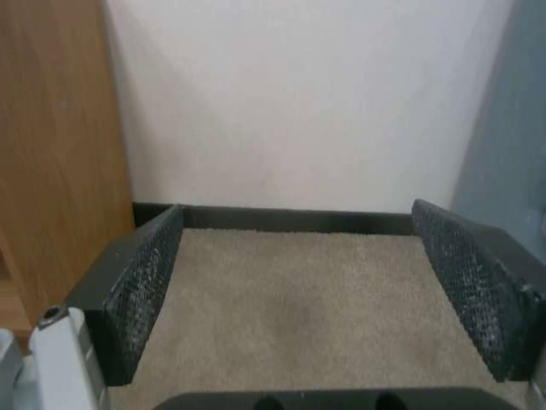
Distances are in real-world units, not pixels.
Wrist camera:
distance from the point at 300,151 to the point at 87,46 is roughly 47.0 cm
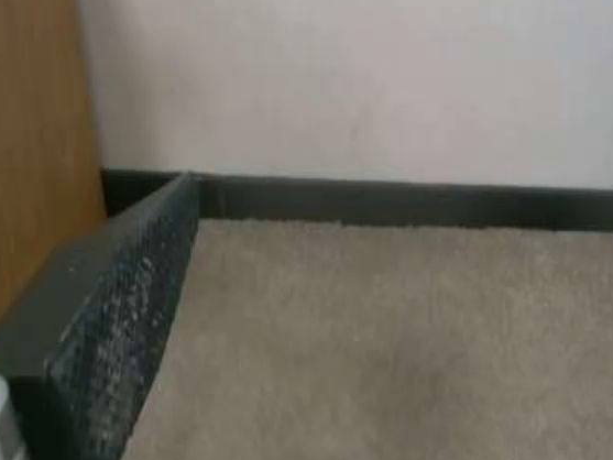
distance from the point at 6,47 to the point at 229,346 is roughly 32.3 cm
